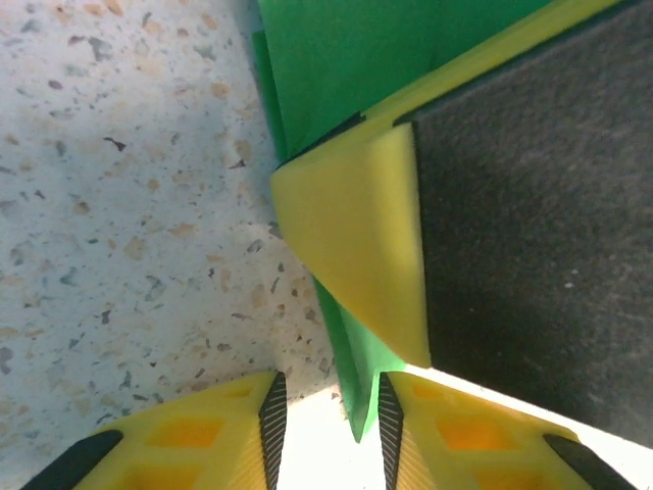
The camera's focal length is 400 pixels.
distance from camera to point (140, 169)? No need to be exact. approximately 72 mm
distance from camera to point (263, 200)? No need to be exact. approximately 82 mm
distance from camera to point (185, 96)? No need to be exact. approximately 72 mm
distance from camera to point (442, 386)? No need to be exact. approximately 79 mm
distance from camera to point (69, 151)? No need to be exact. approximately 67 mm
